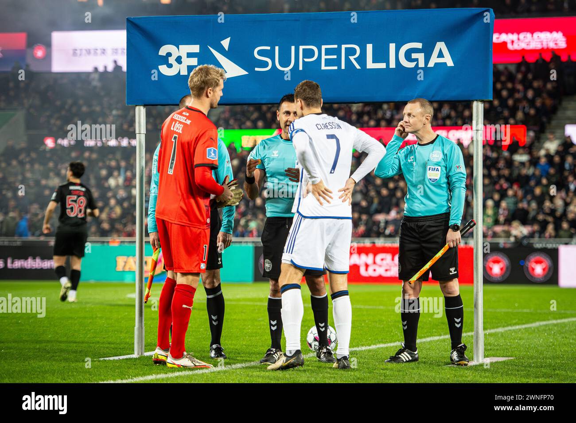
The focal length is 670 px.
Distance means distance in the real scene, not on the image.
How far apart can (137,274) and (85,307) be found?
5.60 metres

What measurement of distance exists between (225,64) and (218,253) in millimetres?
1753

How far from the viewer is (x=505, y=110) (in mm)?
22391

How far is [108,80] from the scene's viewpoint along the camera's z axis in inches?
1079

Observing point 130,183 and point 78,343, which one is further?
point 130,183

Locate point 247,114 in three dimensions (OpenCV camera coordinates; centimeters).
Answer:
(-148, -352, 2428)

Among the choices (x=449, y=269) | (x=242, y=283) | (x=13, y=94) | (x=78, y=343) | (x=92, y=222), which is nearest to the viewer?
(x=449, y=269)

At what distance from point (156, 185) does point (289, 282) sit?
1.61 meters

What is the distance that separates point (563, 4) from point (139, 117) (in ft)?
77.2

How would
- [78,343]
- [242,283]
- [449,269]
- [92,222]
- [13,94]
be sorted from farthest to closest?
[13,94] > [92,222] > [242,283] > [78,343] > [449,269]

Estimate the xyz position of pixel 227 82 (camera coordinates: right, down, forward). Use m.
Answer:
(-0.57, -1.21, 6.30)

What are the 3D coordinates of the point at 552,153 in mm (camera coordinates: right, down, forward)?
(8578, -1884, 21797)

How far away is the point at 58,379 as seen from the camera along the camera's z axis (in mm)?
4969

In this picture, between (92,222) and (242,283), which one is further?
(92,222)

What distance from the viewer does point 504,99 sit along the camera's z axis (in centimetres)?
2294

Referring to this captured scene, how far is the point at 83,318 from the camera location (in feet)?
31.8

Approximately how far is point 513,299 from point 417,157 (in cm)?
813

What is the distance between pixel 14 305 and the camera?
11.6 metres

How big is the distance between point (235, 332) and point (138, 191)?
2666mm

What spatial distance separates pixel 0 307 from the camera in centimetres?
1109

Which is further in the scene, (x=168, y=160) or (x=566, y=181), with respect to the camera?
(x=566, y=181)

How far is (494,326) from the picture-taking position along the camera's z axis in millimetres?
9141

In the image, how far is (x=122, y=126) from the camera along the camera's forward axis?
84.2 ft
